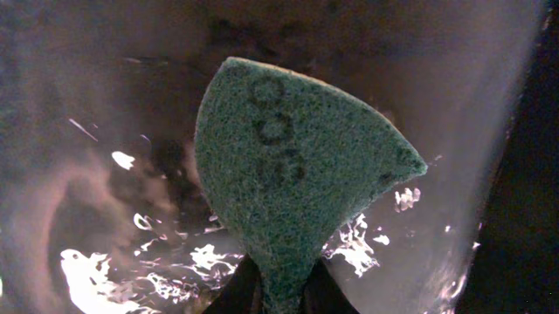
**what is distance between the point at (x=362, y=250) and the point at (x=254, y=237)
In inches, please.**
2.0 inches

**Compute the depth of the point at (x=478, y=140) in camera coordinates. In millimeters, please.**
103 millimeters

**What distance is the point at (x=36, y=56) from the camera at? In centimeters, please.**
8.1 centimeters

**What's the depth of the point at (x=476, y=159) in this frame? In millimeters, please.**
105 millimeters

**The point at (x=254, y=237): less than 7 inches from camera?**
yes

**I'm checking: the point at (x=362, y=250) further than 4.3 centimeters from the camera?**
yes

